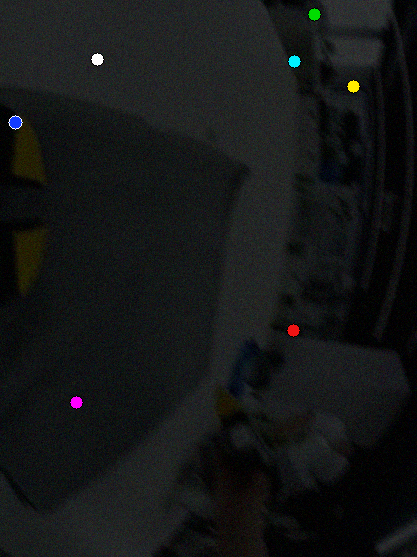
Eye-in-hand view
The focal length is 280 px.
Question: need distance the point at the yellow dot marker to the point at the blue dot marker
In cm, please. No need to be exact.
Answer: 750 cm

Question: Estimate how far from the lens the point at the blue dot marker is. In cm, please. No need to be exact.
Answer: 6 cm

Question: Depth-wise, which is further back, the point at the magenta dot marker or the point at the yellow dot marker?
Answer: the point at the yellow dot marker

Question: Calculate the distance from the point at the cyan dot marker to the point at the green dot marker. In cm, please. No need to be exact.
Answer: 133 cm

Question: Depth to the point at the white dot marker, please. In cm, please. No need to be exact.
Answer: 13 cm

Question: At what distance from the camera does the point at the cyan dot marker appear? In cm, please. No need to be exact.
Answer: 233 cm

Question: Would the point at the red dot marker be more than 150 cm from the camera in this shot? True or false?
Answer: true

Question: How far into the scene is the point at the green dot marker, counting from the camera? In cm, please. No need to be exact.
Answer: 117 cm

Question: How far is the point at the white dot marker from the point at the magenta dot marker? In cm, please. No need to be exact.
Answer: 26 cm

